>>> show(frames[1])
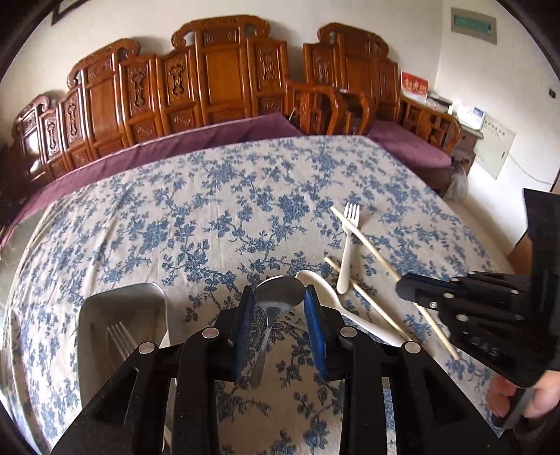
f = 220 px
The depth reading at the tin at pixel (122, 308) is 19.7 cm.
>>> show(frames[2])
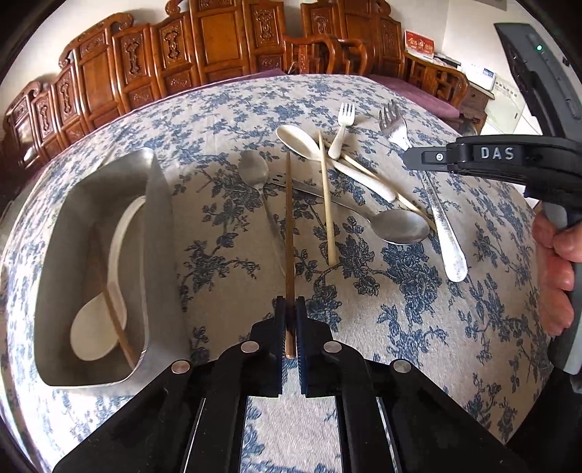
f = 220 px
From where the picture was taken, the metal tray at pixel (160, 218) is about 15.1 cm away.
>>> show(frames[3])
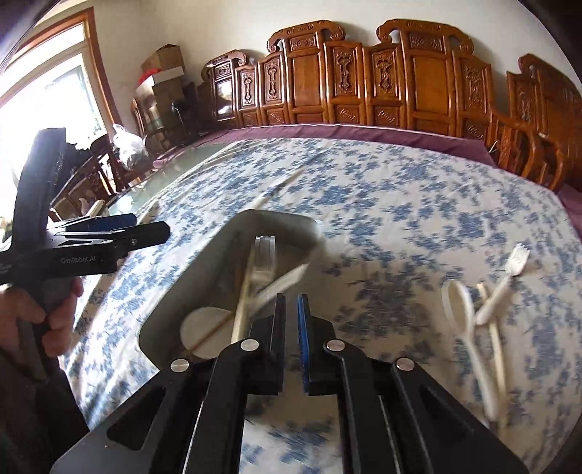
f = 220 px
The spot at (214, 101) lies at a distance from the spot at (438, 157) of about 174.3 cm.
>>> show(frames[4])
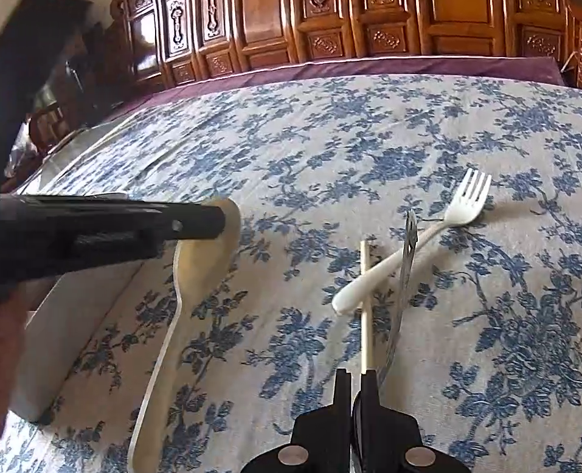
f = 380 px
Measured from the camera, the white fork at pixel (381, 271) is 22.2 cm away.
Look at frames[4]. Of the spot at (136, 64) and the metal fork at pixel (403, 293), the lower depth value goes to the metal fork at pixel (403, 293).
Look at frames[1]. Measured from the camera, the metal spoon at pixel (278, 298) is 13.1 cm away.
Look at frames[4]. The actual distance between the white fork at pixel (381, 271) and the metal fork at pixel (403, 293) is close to 1.9 cm.
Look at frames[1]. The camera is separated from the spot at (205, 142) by 80.9 cm.
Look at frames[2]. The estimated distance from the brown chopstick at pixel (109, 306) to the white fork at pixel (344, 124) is 35.1 cm.
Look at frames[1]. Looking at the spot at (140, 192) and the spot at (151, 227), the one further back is the spot at (140, 192).
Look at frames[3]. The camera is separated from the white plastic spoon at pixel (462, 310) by 17.8 cm.
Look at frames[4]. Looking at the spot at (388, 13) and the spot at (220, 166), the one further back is the spot at (388, 13).
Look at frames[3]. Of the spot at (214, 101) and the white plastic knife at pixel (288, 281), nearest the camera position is the white plastic knife at pixel (288, 281).
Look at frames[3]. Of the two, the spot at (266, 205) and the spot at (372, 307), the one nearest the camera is the spot at (372, 307).
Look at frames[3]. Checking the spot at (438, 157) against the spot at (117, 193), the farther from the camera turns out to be the spot at (117, 193).
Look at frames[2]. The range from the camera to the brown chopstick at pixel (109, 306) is 12.0 cm.
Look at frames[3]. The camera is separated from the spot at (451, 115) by 74.5 cm.
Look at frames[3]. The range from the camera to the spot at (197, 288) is 24.0 cm.
